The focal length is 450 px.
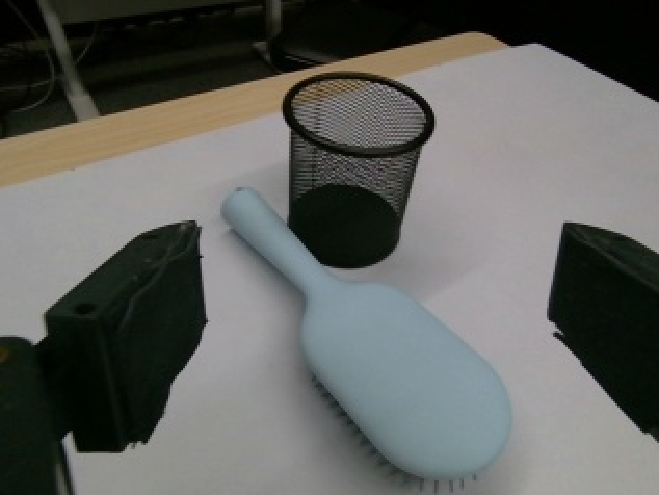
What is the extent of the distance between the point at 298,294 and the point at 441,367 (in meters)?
0.11

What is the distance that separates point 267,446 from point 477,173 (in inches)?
11.23

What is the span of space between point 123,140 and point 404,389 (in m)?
0.35

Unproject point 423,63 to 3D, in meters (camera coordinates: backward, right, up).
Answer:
(-0.579, 0.122, 0.239)

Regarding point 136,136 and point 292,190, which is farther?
point 136,136

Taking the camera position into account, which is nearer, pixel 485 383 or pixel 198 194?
pixel 485 383

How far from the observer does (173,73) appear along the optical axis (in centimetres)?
172.8

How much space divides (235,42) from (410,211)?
1.86m

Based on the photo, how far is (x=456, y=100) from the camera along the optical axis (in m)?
0.48

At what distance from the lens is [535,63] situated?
56.2 centimetres

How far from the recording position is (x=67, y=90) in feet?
4.98

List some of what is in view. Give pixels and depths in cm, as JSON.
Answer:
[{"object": "brush", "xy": [398, 381], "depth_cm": 21.1}, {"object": "cup", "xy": [356, 163], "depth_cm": 24.5}]

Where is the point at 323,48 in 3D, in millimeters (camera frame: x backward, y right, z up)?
(-1029, -13, 453)

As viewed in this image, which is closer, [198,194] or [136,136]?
[198,194]

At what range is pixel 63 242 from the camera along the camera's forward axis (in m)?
0.31

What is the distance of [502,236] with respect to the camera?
0.34 m

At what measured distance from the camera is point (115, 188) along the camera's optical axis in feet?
1.15

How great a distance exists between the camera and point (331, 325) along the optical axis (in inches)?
9.19
